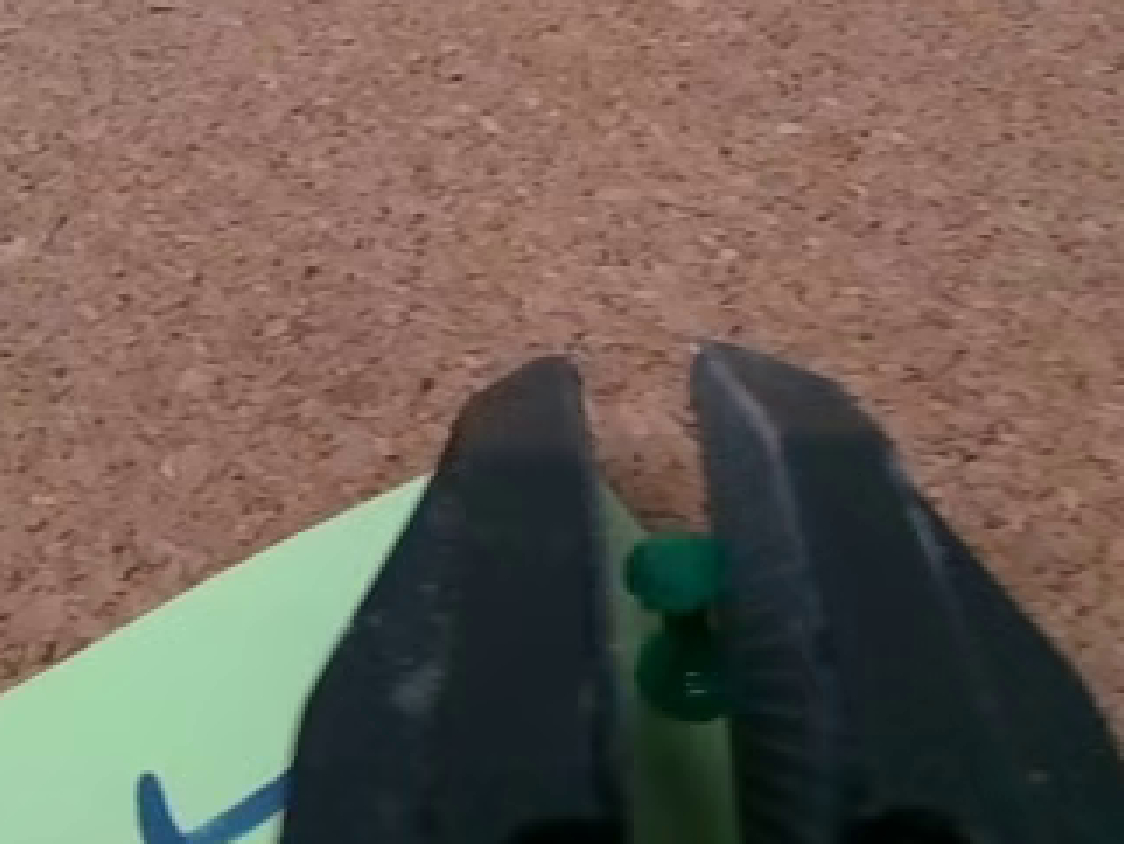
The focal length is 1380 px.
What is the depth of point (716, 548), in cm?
8.8
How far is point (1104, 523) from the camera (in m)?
0.10
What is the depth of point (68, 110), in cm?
15.6
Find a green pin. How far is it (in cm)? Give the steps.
Pixel: (670, 625)
Edges: (672, 530), (681, 719)
Apparent size = sqrt((681 - 672)^2 + (719 - 530)^2) = 189 px
Actual size ≈ 1.3 cm
Depth = focal length * actual size / apparent size = 1380 * 1.3 / 189 = 9.5 cm
